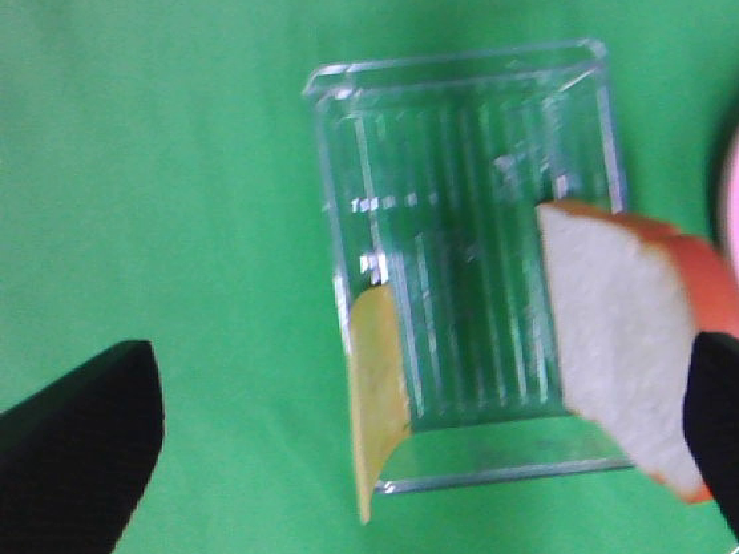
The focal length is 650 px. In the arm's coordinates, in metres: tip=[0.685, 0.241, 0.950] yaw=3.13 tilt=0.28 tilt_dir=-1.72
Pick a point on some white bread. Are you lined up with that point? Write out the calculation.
White bread: pixel (635, 286)
Spot straight below the gripper: (397, 236)
Offset right in the picture ~ 0.086 m
Offset up in the picture ~ -0.005 m
Picture right, in the arm's axes = (cos(yaw), sin(yaw)) = (cos(3.13), sin(3.13)) = (-1.000, 0.012)
Picture up, in the arm's axes = (-sin(yaw), cos(yaw)) = (-0.012, -1.000)
Move = offset right * picture right + offset up * picture up = 0.086 * (-1.000, 0.012) + (-0.005) * (-0.012, -1.000) = (-0.086, 0.006) m
New position = tip + move = (0.685, 0.241) + (-0.086, 0.006) = (0.599, 0.247) m
Length of the move = sqrt((-0.086)**2 + 0.006**2) = 0.086 m
Lined up (within 0.02 m)? 0.086 >= 0.02, so no
